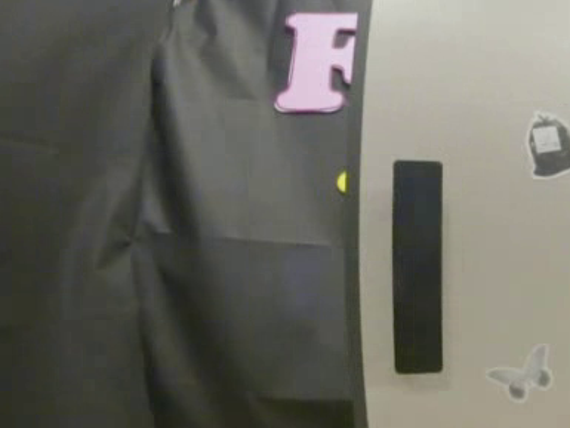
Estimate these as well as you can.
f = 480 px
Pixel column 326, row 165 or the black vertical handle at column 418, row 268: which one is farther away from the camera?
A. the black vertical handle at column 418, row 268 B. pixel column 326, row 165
B
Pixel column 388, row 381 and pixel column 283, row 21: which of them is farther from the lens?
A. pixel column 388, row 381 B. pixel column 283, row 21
B
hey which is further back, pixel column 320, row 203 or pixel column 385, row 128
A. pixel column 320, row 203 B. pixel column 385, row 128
A
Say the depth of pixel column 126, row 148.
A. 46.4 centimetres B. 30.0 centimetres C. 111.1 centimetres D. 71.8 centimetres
C
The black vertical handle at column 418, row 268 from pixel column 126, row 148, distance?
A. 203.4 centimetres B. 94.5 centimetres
B
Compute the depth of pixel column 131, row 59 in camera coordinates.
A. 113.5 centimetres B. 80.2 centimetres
A
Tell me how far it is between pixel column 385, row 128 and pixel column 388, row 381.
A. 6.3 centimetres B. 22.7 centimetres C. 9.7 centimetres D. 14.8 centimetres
B
